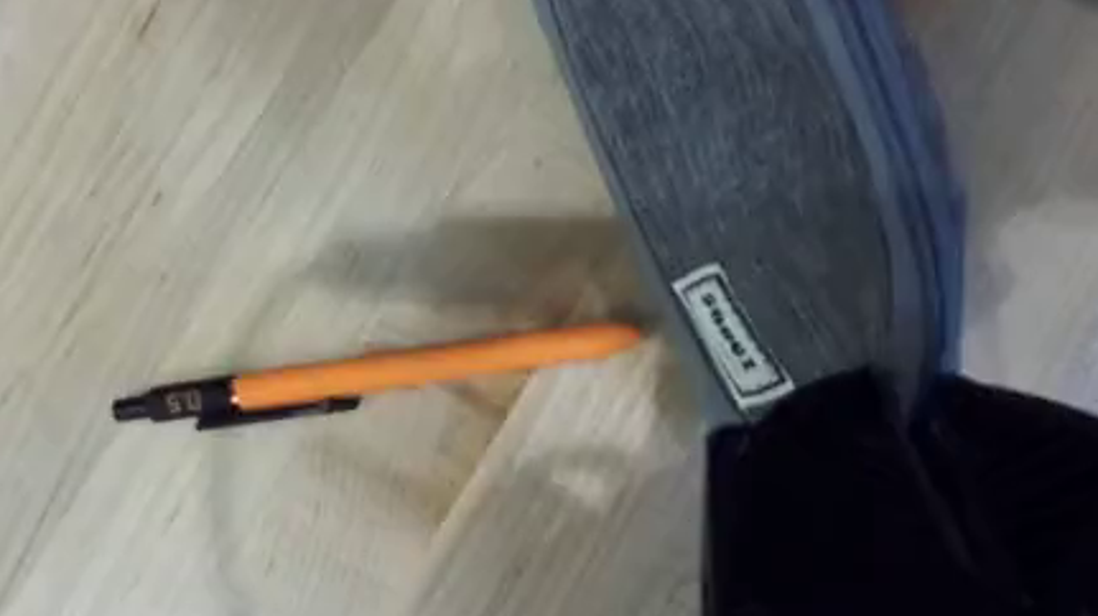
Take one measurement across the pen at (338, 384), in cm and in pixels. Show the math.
Real span ≈ 14.6 cm
Endpoints: (116, 418), (637, 340)
Apparent span = sqrt((637 - 116)^2 + (418 - 340)^2) = 527 px
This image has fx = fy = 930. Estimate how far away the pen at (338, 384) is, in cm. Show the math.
Distance = focal length * real span / apparent span = 930 * 14.6 / 527 = 25.8 cm
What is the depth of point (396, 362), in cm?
26.0
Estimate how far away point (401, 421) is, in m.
0.267
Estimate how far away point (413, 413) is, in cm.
26.8
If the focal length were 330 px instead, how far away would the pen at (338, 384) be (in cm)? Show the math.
Distance = focal length * real span / apparent span = 330 * 14.6 / 527 = 9.1 cm
